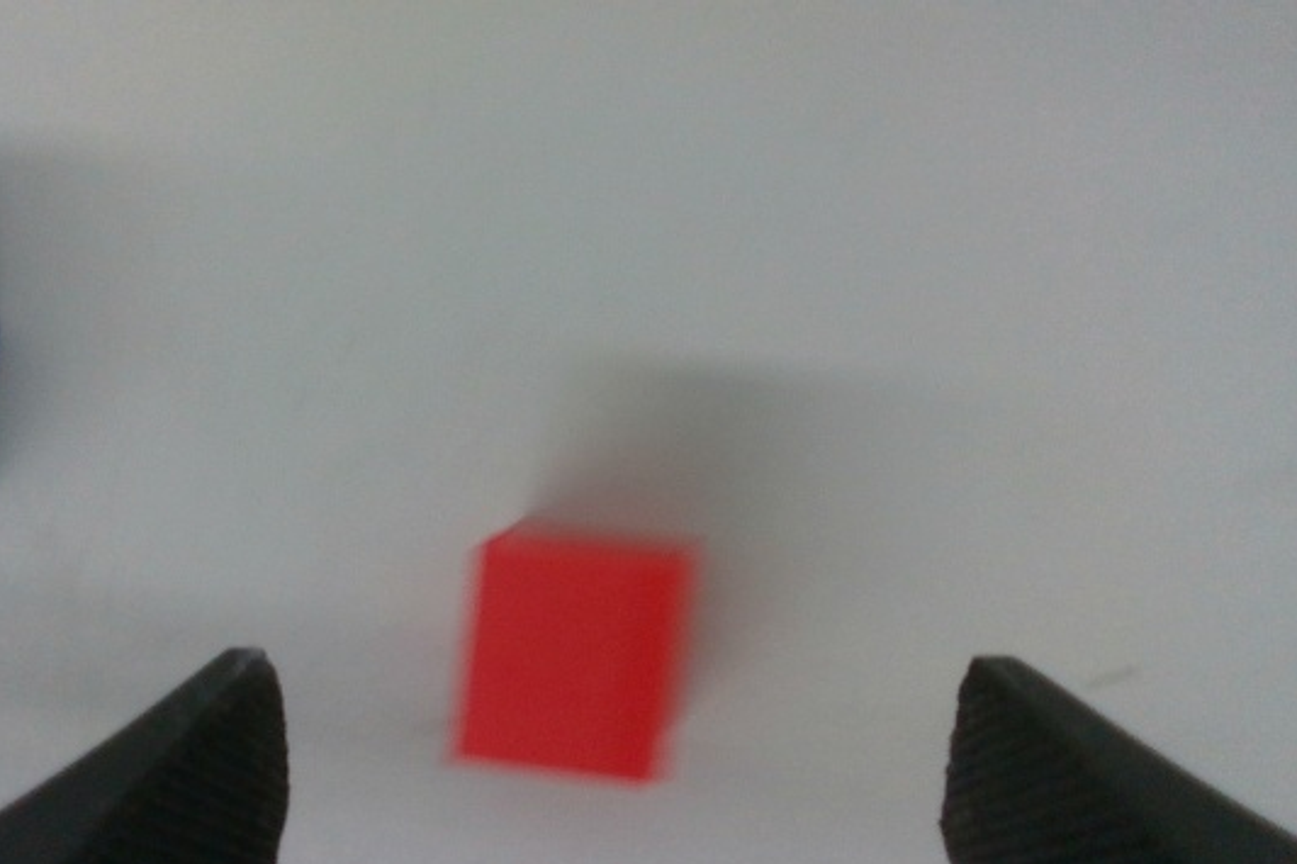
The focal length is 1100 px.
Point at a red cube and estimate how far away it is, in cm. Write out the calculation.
Location: (585, 595)
Edges: (473, 637), (678, 664)
Span in pixels = √((678 − 473)² + (664 − 637)²) = 207 px
Actual span ≈ 4.4 cm
Depth = focal length × actual span / span in pixels = 1100 × 4.4 / 207 = 23.4 cm
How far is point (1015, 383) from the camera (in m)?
0.287
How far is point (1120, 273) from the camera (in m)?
0.285
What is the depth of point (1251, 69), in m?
0.282
